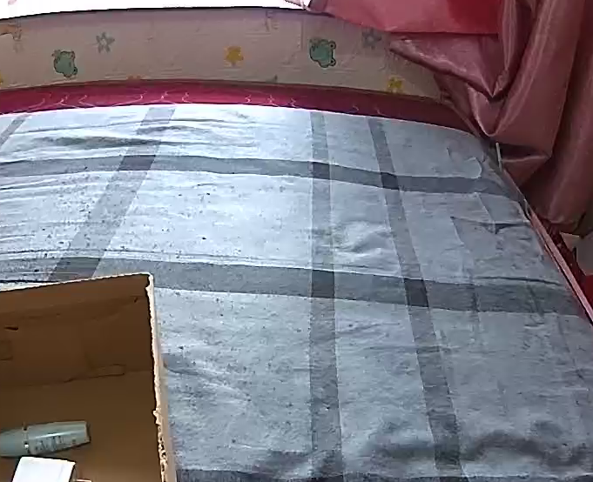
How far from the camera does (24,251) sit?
0.661m

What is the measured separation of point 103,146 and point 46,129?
16.5 centimetres

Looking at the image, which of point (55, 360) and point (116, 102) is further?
point (116, 102)

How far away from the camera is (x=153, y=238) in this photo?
700 millimetres

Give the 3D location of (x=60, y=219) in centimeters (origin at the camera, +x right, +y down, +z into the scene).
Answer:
(-34.0, -4.2, 73.0)

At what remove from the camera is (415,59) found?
4.346 feet

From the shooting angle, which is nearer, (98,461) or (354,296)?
(98,461)

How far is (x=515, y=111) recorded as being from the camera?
1250 mm

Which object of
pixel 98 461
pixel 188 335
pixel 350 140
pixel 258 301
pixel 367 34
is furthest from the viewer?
pixel 367 34

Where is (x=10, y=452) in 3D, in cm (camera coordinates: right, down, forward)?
(-24.7, 17.3, 38.7)

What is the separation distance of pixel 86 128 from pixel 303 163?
42.7 cm

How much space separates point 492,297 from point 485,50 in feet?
2.911

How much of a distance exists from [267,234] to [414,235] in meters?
0.211

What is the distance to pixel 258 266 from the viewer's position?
66.7cm

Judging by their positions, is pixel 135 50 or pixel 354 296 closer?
pixel 354 296

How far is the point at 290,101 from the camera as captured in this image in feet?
4.286

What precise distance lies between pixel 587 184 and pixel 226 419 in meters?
1.337

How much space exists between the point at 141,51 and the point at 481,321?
1.156 meters

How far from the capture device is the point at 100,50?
135.2 cm

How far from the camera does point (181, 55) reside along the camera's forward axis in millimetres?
1374

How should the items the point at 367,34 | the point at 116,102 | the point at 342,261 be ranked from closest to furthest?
1. the point at 342,261
2. the point at 116,102
3. the point at 367,34

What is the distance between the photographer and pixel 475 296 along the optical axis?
65.3 centimetres

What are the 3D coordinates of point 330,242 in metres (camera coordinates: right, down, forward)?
(0.046, 0.001, 0.726)
